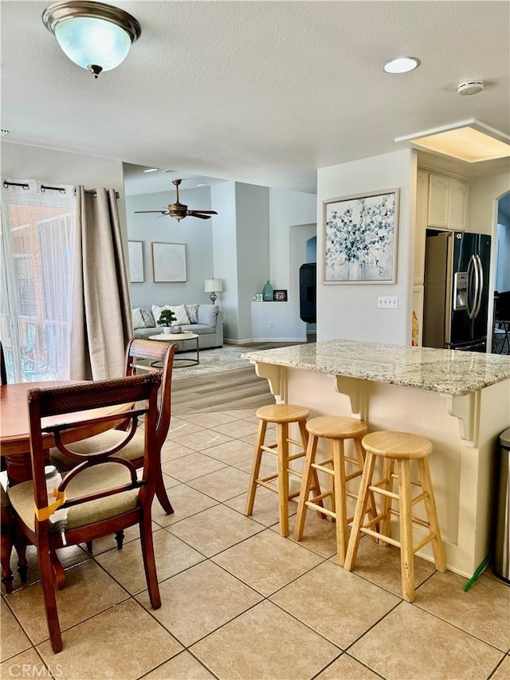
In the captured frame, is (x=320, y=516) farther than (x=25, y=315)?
No

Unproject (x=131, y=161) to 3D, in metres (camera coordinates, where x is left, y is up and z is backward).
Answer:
(1.16, 1.68, -4.32)

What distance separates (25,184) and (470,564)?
3.98 m

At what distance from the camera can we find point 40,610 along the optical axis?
1.84m

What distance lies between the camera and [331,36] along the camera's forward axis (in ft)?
6.93

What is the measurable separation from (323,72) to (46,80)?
1509 millimetres

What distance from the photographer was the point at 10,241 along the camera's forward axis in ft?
12.2

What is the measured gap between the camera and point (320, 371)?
2148 mm

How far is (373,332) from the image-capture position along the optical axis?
445 cm

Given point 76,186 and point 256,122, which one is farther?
point 76,186

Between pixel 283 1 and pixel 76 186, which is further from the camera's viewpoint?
pixel 76 186

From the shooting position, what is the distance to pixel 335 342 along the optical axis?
2.96 m

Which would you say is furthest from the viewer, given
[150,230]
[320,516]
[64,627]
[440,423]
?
[150,230]

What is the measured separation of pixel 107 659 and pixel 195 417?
2886mm

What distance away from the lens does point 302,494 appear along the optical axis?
89.2 inches

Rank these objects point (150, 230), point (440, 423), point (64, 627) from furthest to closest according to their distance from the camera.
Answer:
1. point (150, 230)
2. point (440, 423)
3. point (64, 627)

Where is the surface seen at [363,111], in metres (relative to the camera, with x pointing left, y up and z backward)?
(-0.72, 1.52, -3.05)

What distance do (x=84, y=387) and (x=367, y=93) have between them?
7.87 feet

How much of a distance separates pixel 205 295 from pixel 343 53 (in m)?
7.53

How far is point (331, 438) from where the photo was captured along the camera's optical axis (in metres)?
2.10

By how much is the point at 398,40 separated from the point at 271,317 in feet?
23.4

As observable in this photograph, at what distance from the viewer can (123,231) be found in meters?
4.39

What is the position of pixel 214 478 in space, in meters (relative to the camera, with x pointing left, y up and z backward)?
(0.27, -0.92, -3.05)
